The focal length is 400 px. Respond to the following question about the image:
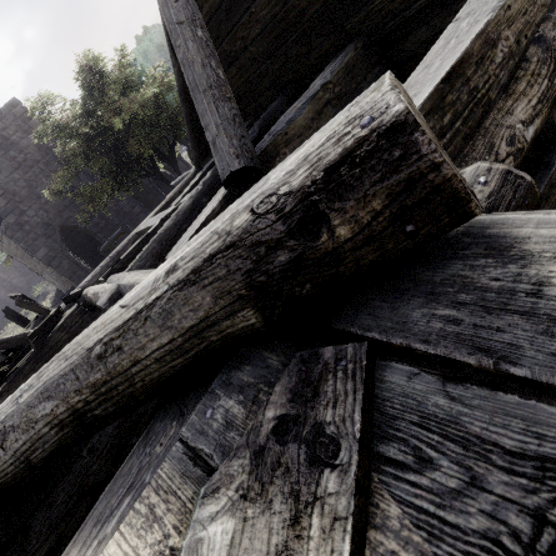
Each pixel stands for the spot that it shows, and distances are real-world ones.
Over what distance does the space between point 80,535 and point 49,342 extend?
6.13 meters

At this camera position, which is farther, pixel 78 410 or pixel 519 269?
pixel 78 410

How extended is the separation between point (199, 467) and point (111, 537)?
1.23 feet

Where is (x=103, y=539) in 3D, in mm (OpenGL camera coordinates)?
(-557, -833, -1300)

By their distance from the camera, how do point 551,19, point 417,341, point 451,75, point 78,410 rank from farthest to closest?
point 551,19 → point 451,75 → point 78,410 → point 417,341

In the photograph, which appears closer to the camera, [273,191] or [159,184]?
[273,191]

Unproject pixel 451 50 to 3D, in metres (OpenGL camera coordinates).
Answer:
(1.07, 1.40, -2.42)

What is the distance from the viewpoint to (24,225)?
68.1ft

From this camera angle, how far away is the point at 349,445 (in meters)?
0.91

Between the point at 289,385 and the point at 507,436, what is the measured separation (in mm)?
559

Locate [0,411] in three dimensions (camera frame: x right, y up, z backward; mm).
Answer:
(-1427, -687, -2102)

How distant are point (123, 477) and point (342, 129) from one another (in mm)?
1400

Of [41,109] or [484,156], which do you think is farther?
[41,109]

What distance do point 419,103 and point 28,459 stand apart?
270 centimetres

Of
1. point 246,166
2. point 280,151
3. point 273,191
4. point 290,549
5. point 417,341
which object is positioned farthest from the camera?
point 280,151

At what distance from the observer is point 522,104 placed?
2.43 metres

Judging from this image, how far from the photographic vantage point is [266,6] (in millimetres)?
5937

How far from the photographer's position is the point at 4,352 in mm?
6895

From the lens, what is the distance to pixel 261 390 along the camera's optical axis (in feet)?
4.08

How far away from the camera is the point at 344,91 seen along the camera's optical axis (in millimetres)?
5095

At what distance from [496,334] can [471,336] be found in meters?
0.05

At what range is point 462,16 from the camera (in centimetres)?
278

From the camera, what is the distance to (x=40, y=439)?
1.89m
